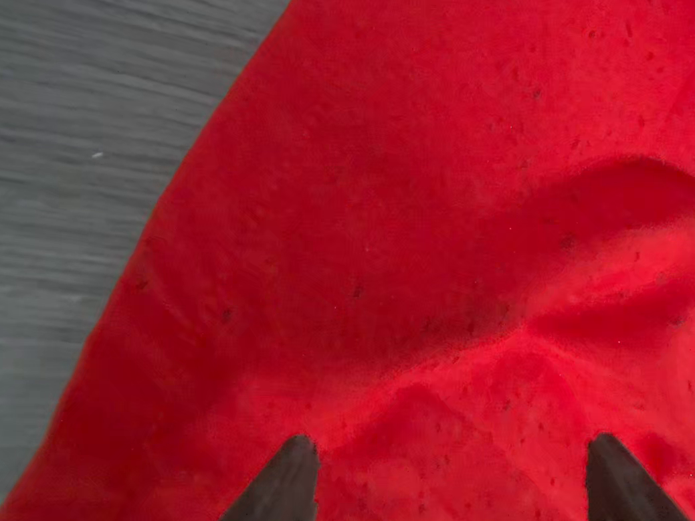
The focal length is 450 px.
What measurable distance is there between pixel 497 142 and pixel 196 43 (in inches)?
3.45

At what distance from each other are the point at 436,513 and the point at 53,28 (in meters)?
0.163

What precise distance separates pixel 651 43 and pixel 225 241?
14.3 cm

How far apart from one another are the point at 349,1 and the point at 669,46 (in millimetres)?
104

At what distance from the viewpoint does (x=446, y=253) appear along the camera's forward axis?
13.2 centimetres

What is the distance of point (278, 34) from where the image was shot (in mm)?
127

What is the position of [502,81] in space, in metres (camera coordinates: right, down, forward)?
(0.047, -0.051, 0.126)

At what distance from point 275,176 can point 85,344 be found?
0.062 meters

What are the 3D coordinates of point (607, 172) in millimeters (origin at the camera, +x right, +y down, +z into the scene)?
(83, -26, 127)

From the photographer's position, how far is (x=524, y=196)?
0.423ft

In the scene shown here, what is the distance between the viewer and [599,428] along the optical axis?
5.39 inches

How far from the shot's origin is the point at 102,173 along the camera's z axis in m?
0.130

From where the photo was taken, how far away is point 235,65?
0.128 meters

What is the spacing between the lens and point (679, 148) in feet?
0.416

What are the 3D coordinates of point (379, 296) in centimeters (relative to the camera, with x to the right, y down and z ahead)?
(1.1, 0.9, 13.4)

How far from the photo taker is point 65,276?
133mm

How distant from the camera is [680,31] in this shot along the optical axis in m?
0.122

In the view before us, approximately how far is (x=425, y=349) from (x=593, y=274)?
5.5cm
